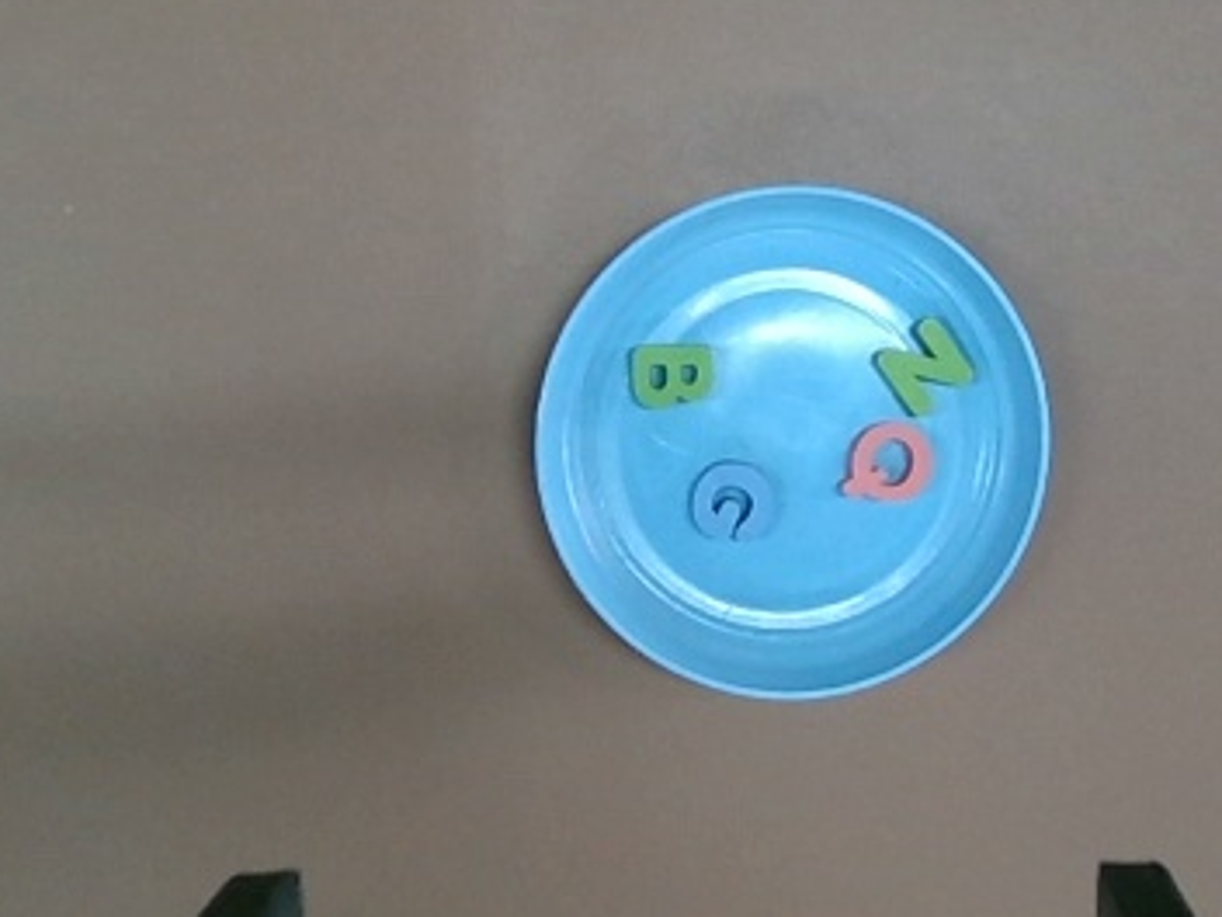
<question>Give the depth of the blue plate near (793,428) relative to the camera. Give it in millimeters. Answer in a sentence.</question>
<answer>It's 535 millimeters away.</answer>
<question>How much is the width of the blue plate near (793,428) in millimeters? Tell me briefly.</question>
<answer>About 198 millimeters across.</answer>
